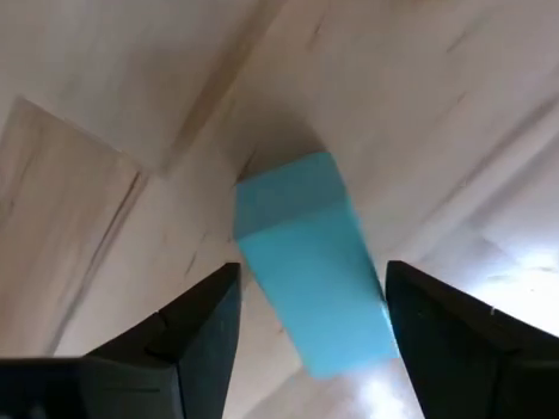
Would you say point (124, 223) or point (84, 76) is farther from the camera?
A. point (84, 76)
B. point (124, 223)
B.
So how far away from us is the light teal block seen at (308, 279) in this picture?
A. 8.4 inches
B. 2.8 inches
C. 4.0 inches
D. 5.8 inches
C.
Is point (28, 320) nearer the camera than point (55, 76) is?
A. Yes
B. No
B.
